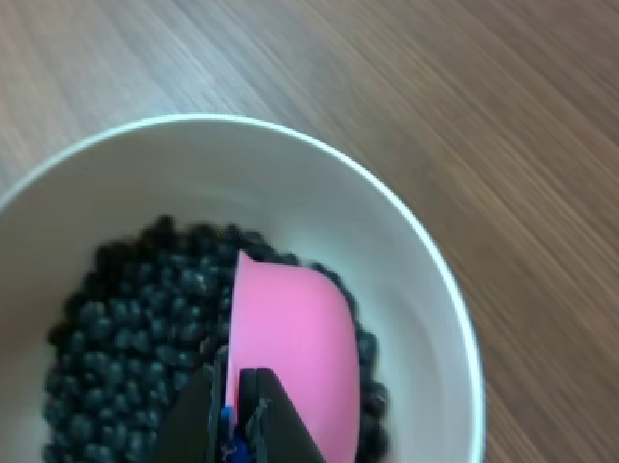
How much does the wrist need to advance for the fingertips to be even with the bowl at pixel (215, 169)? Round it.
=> 0.11 meters
